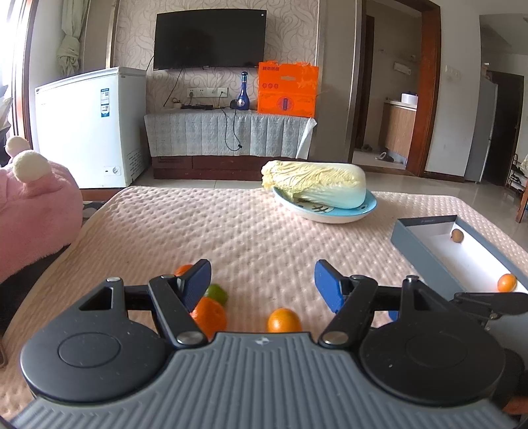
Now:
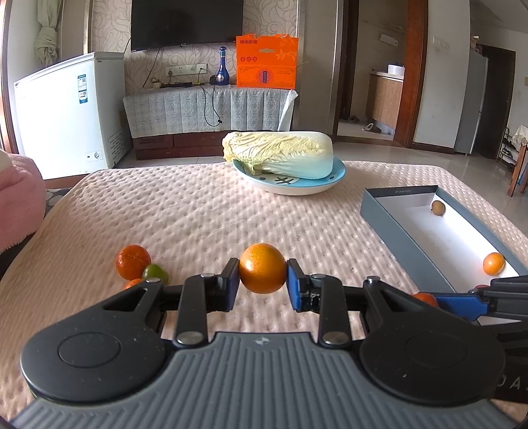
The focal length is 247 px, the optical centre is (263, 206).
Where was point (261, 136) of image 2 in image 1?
[301, 166]
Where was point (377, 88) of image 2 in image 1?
[390, 117]
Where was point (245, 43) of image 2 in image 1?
[267, 70]
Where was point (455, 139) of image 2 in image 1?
[466, 167]
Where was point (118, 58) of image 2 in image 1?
[140, 75]
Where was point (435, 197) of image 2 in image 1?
[454, 226]
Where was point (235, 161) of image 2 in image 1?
[275, 188]
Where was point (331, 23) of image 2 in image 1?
[349, 52]
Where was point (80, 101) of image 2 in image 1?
[102, 115]
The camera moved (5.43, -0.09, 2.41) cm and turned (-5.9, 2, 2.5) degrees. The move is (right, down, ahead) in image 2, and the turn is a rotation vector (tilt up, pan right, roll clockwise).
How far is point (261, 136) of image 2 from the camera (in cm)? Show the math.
In image 1: (301, 166)
Lens distortion: small
Without the rotation = (301, 166) rotated by (5.9, -2, -2.5) degrees = (291, 138)
Disparity in x = 291 - 261 = 30 px
Pixels from centre = 291 - 263 = 28 px
Depth = (focal length * move right - pixels from centre * move ahead) / disparity = (247 * 5.43 - 28 * 2.41) / 30 = (1341.21 - 67.48) / 30 = 1273.73 / 30 = 42.5 cm
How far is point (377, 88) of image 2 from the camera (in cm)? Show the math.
In image 1: (390, 117)
Lens distortion: too large to triangulate
Depth by eye ~ 292.4 cm
